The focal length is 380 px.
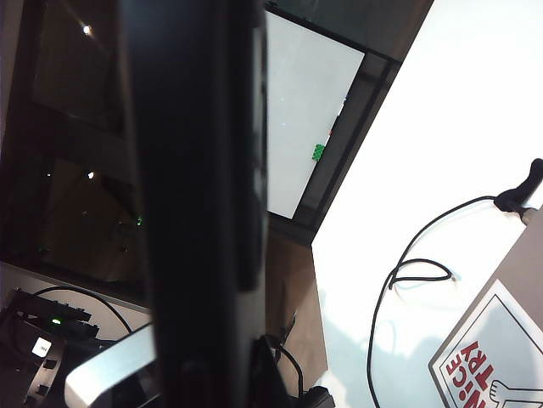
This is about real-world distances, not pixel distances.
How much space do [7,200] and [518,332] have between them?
3.887 metres

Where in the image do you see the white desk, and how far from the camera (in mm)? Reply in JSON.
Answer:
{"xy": [441, 102], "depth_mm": 511}

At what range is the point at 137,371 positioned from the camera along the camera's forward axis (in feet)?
0.571

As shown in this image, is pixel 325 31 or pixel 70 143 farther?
pixel 70 143

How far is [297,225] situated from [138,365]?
2.825m

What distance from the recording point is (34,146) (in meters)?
3.083

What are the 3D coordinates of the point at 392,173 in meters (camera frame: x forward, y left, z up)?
(0.585, -0.176, 0.044)

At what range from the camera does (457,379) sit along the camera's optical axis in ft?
0.922

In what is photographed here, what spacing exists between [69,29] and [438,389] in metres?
3.257

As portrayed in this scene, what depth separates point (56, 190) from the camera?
324.3 cm

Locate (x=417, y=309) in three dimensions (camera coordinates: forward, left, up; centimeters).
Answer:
(39.3, -14.3, -10.8)

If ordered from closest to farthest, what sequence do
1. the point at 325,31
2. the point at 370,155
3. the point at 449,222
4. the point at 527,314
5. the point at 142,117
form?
the point at 142,117
the point at 527,314
the point at 449,222
the point at 370,155
the point at 325,31

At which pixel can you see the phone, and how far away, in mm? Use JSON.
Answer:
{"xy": [199, 170], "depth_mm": 56}

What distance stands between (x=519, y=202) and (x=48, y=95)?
10.990 feet

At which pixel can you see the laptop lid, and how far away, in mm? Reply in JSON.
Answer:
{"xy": [526, 264], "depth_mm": 258}

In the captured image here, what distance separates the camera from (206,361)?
63mm

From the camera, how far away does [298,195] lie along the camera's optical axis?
288.0 centimetres

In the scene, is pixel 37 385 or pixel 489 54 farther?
pixel 489 54

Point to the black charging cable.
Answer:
(407, 272)

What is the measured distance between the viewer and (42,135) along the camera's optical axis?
119.91 inches

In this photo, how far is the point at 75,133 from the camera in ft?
9.942
